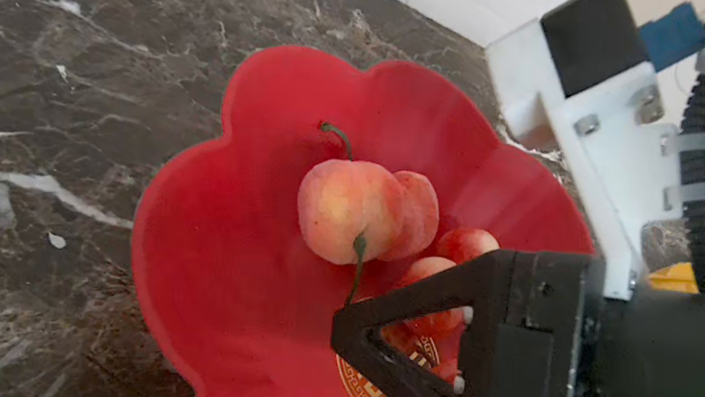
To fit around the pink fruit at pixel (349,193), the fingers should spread 1.8 inches.
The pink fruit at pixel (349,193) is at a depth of 9.6 inches.
